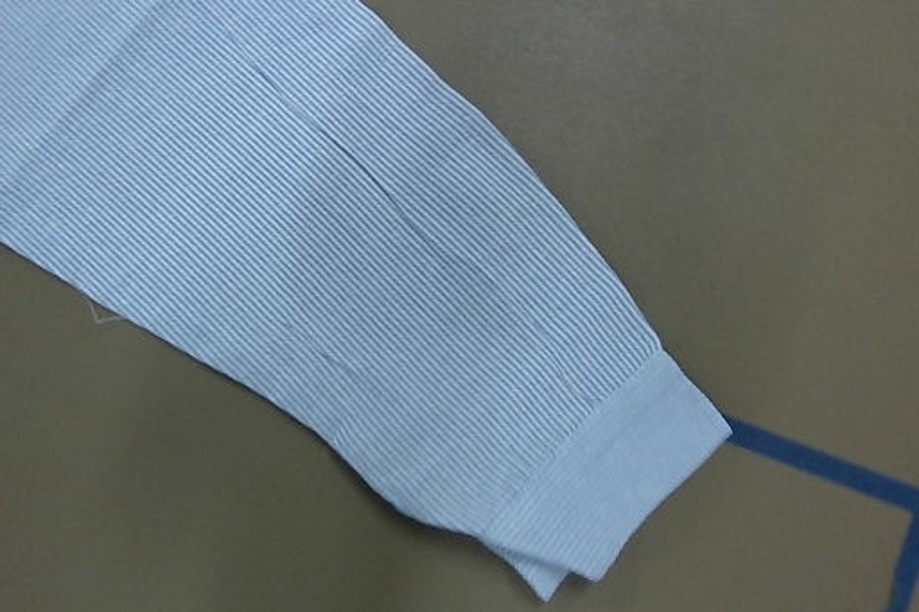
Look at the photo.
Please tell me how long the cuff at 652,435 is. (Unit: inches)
4.0
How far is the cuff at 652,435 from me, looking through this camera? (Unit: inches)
13.1
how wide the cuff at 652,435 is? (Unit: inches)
1.7
